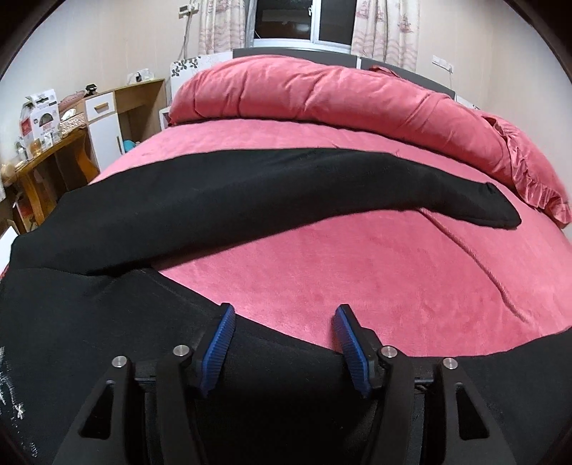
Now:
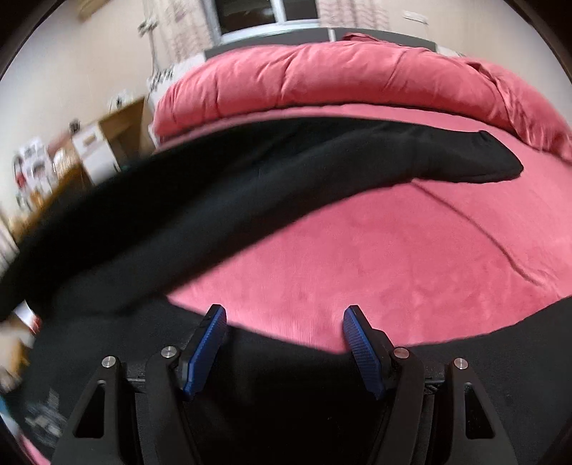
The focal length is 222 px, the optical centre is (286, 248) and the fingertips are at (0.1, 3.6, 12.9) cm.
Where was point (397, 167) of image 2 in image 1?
[411, 194]
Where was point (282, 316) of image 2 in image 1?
[296, 316]
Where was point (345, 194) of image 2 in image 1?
[361, 208]
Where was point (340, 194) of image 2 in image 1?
[357, 207]
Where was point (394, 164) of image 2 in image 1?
[409, 191]
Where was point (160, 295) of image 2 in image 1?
[153, 269]
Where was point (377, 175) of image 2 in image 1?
[392, 198]
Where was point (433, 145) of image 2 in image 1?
[446, 183]
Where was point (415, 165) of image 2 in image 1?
[431, 196]
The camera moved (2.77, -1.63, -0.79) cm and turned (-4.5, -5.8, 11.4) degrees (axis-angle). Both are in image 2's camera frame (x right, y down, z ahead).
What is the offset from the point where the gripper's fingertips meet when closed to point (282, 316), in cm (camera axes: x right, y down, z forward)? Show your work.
Match in image 1: (296, 316)
Lens distortion: small
With the camera's turn undone = (296, 316) rotated by (4.5, 5.8, -11.4) degrees = (330, 293)
Parallax in x = 330 - 282 = 48 px
Pixels from centre = 330 - 286 = 44 px
Depth = (focal length · move right - pixels from centre · move ahead) / parallax = (222 · 2.77 - 44 · (-0.79)) / 48 = (614.94 - (-34.76)) / 48 = 649.7 / 48 = 13.5 cm
Right of the camera ≈ -0.2 cm
Down from the camera ≈ 4.3 cm
Offset = (right, down, depth) - fingertips = (-0.2, 4.3, 13.5) - (0.1, 3.6, 12.9) = (-0.3, 0.7, 0.6) cm
Between the fingers? yes
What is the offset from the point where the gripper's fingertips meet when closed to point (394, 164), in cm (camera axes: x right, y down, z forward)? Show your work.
Match in image 1: (409, 191)
Lens distortion: too large to triangulate
Depth ≈ 18.7 cm
Right of the camera ≈ 10.5 cm
Down from the camera ≈ -8.2 cm
Offset = (right, down, depth) - fingertips = (10.5, -8.2, 18.7) - (0.1, 3.6, 12.9) = (10.4, -11.8, 5.8) cm
Between the fingers? no
